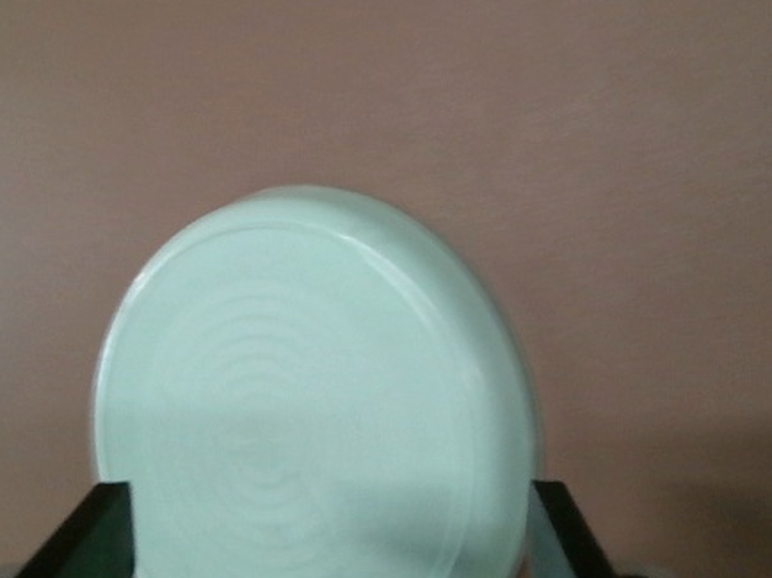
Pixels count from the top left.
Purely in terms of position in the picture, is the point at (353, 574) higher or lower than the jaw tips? In the picture, the point at (353, 574) appears lower than the jaw tips.
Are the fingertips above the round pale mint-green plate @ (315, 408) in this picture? No.
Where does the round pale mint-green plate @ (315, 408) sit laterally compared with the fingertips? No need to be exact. Left 1 centimeter.
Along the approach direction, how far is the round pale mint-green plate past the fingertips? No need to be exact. 7 centimeters.
